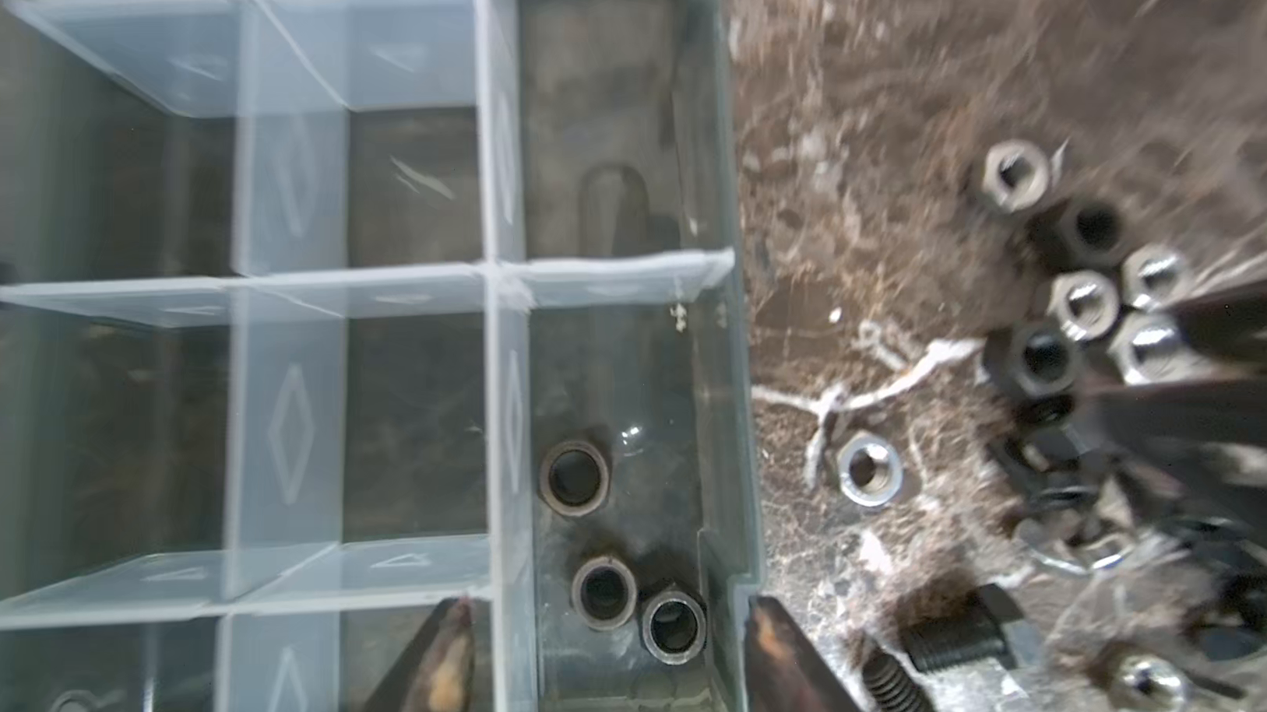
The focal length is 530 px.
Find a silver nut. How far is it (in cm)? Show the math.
Pixel: (1015, 170)
Endpoints: (1008, 214), (1024, 141)
Span in the image = √((1024 − 1008)² + (214 − 141)²) = 75 px
True span ≈ 2.5 cm
Distance = focal length × true span ÷ span in the image = 530 × 2.5 ÷ 75 = 17.7 cm
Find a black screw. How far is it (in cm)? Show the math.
Pixel: (989, 631)
Endpoints: (923, 672), (1024, 616)
Span in the image = √((1024 − 923)² + (672 − 616)²) = 115 px
True span ≈ 3.4 cm
Distance = focal length × true span ÷ span in the image = 530 × 3.4 ÷ 115 = 15.7 cm
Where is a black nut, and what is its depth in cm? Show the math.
Pixel: (1077, 232)
Endpoints: (1078, 269), (1079, 198)
Span in the image = √((1079 − 1078)² + (269 − 198)²) = 71 px
True span ≈ 2.3 cm
Distance = focal length × true span ÷ span in the image = 530 × 2.3 ÷ 71 = 17.2 cm
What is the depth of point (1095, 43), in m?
0.201
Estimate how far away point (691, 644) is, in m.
0.162
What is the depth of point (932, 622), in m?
0.169
